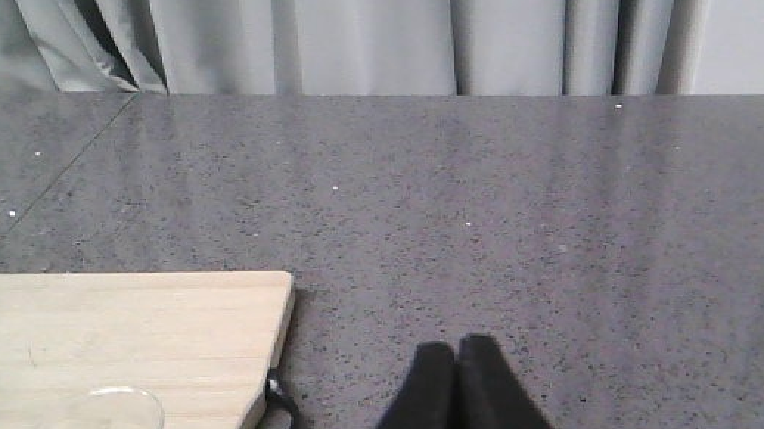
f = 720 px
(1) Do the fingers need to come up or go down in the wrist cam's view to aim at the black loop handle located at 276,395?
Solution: down
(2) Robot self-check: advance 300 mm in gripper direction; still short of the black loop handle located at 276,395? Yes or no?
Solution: no
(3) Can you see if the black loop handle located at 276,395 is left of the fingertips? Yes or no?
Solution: yes
